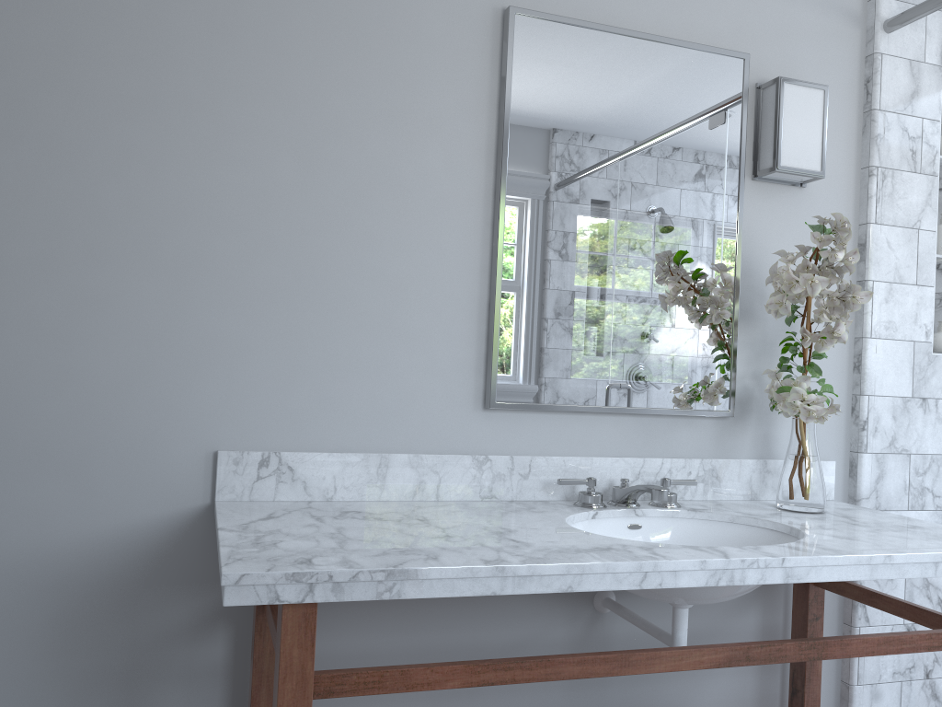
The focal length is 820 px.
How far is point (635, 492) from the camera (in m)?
1.962
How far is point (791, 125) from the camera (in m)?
2.167
